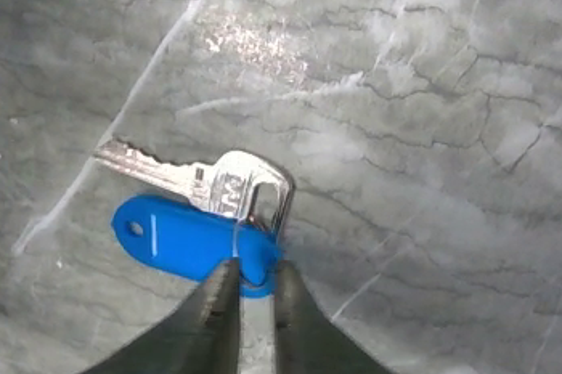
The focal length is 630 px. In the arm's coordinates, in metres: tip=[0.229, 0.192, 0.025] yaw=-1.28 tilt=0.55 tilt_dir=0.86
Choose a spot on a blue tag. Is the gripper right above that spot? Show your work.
Blue tag: at (180, 239)
Going straight down, the gripper lands at: (269, 252)
Gap right in the image ≈ -0.024 m
Gap up in the image ≈ -0.001 m
Image right, in the arm's axes = (cos(yaw), sin(yaw)) = (cos(-1.28), sin(-1.28)) = (0.287, -0.958)
Image up, in the arm's axes = (-sin(yaw), cos(yaw)) = (0.958, 0.287)
Move = gap right × image right + gap up × image up = -0.024 × (0.287, -0.958) + (-0.001) × (0.958, 0.287) = (-0.008, 0.023) m
New position = tip + move = (0.229, 0.192) + (-0.008, 0.023) = (0.221, 0.215) m
Length of the move = √((-0.008)² + 0.023²) = 0.024 m
Lined up (within 0.02 m)? 0.024 ≥ 0.02, so no
